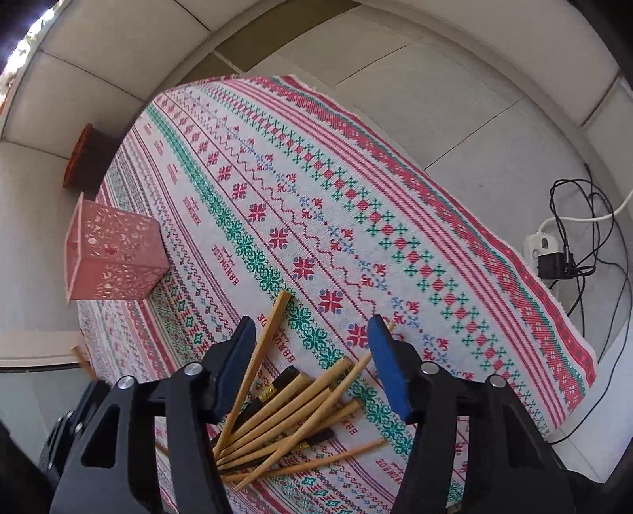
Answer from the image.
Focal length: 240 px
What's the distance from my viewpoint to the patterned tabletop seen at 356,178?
It's 15.1cm away.
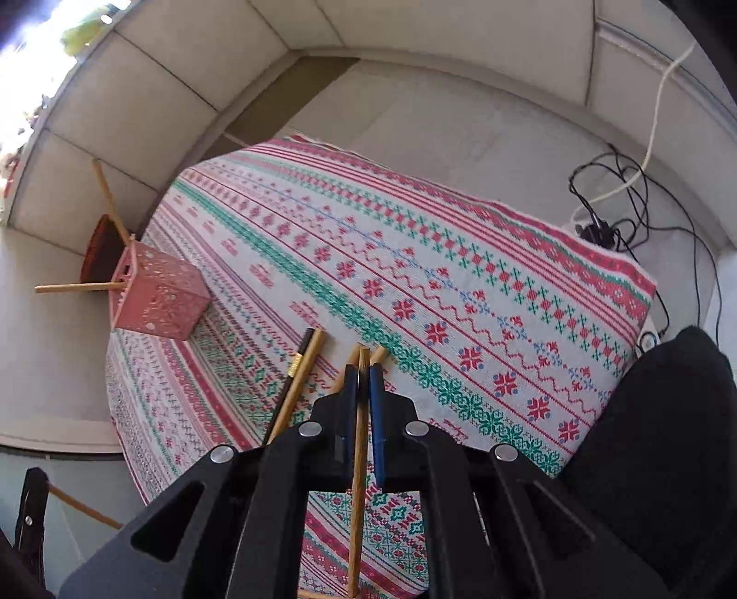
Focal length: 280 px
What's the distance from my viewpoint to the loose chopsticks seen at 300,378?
It's 20.9cm away.
